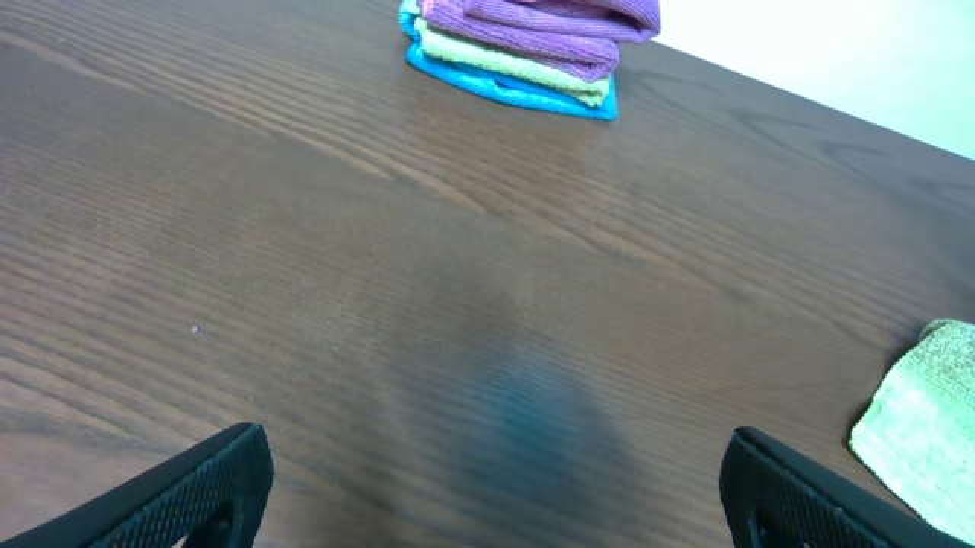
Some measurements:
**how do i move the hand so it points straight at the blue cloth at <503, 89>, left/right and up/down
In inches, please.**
right: 0.4 in, then up: 1.3 in

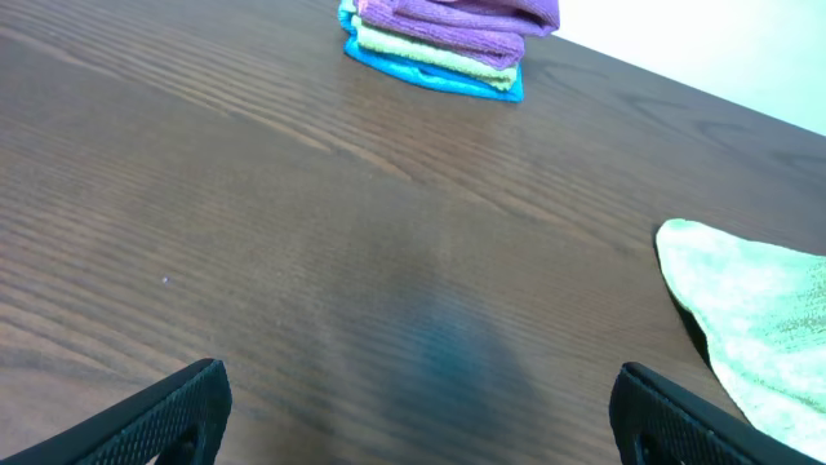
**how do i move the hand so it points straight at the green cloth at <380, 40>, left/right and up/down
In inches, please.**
left: 1.2 in, then up: 2.5 in

